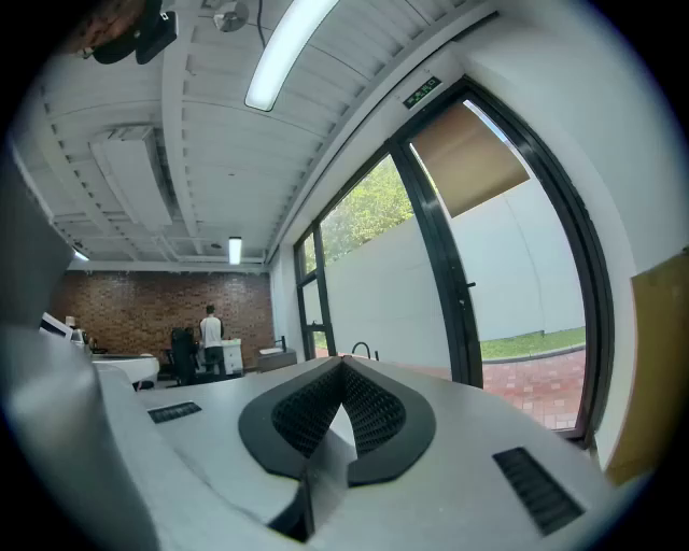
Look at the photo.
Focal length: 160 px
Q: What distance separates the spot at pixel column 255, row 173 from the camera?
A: 85.9 in
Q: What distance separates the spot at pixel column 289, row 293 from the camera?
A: 144.1 in
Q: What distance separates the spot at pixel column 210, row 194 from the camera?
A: 87.4 in
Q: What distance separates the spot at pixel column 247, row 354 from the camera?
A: 156.1 in
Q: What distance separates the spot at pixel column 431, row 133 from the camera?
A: 52.4 in
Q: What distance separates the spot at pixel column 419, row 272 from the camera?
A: 59.2 in
